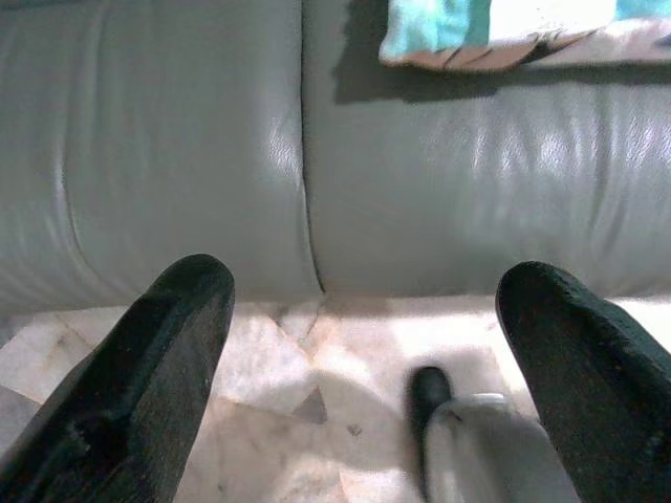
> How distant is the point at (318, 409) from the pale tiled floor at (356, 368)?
0.094 m
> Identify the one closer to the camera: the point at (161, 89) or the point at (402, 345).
the point at (161, 89)
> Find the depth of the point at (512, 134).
0.261 m
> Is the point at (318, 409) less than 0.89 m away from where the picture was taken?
yes
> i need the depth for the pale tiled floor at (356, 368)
0.703 m
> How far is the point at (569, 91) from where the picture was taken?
0.260 m
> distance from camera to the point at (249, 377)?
0.724 m
